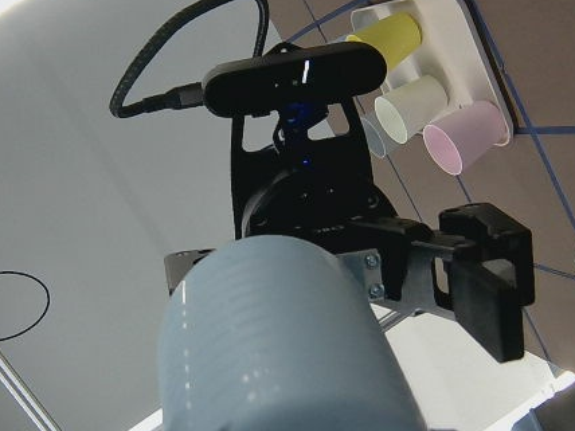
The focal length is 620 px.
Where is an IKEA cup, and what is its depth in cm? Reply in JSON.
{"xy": [457, 137], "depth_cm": 78.8}
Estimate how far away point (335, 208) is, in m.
0.28
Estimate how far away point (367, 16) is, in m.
0.96
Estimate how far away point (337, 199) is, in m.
0.28
